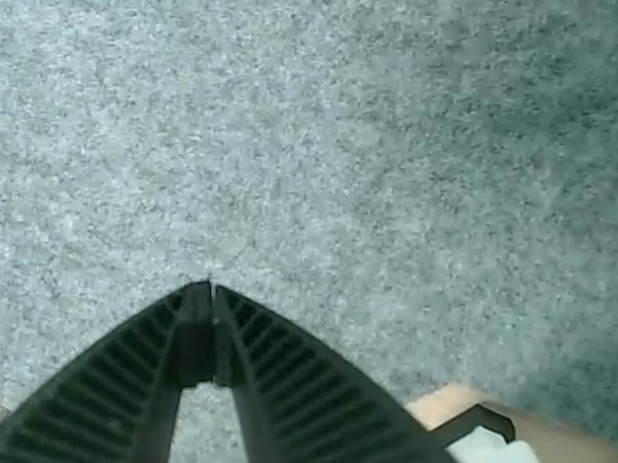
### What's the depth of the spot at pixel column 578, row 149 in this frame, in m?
0.22 meters

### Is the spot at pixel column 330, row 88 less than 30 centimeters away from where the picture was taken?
Yes

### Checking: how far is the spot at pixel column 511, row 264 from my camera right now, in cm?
23 centimeters

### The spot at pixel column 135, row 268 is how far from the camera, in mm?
243 millimeters

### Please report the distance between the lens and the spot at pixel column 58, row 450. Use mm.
85 millimeters

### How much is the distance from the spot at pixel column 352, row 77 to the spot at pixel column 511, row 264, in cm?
8 centimeters

